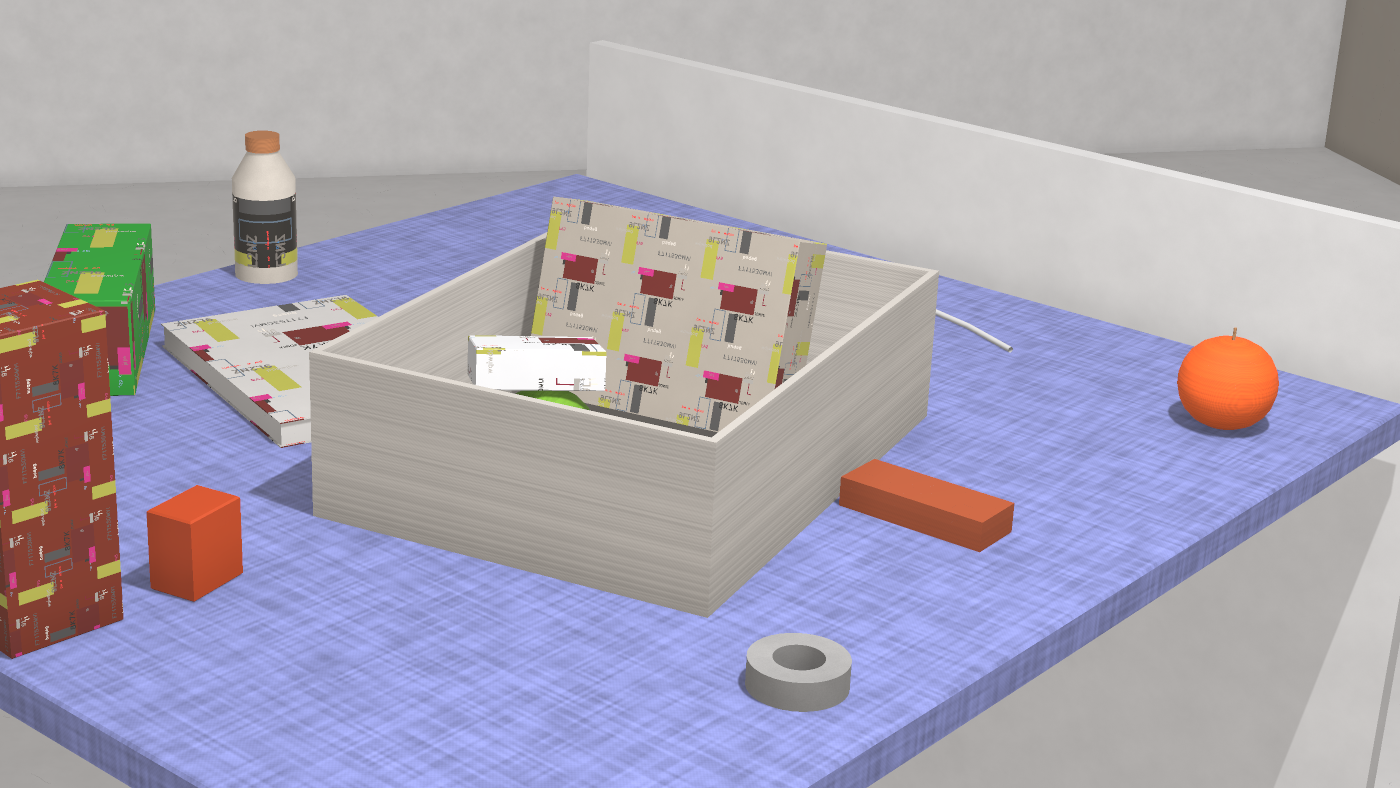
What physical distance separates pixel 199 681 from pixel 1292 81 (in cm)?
432.8

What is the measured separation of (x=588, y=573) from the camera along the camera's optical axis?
55.65 inches

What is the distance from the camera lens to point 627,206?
2.23 m

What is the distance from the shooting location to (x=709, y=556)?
1.37 meters

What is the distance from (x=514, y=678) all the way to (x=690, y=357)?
0.40 m

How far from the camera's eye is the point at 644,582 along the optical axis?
1396 mm

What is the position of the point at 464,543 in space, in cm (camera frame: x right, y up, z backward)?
(-15.6, -9.9, -145.0)

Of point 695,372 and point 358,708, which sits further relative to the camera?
point 695,372

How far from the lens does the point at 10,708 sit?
1.29 m

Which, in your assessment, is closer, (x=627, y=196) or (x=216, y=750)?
(x=216, y=750)

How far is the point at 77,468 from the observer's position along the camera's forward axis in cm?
129.1

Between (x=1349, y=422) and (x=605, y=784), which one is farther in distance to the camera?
(x=1349, y=422)

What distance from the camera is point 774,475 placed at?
4.731 feet

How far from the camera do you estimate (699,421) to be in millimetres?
1626

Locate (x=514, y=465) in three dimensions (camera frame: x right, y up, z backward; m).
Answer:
(-0.120, -0.046, -1.412)

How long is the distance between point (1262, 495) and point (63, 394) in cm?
85.2

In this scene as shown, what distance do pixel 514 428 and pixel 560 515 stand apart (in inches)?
2.50
